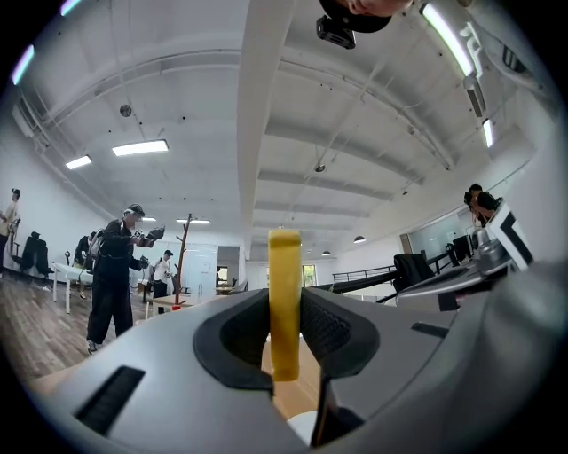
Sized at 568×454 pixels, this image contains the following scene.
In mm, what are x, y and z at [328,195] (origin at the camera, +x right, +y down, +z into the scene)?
(1656, -1110, 4706)

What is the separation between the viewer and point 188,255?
485.4 cm

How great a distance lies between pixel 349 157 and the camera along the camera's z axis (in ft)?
10.176

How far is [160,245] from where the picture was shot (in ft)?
14.635

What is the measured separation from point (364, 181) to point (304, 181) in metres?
2.081

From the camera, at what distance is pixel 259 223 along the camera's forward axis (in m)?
6.384

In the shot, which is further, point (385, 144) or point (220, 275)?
point (220, 275)

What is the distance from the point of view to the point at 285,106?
1932 mm

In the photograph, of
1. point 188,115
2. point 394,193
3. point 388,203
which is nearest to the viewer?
point 188,115

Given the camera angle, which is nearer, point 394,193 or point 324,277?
point 394,193

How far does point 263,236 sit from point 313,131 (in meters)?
5.744

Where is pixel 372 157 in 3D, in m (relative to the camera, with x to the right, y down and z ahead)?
(2.311, -1.787, 2.900)

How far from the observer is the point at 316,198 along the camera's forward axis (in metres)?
4.857

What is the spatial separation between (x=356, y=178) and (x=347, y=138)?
5.584ft

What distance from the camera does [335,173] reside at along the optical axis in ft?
12.112

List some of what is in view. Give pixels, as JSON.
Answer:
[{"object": "bread", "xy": [286, 301]}]

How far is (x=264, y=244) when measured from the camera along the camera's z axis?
755.0 centimetres

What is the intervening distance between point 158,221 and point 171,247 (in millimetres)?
1403
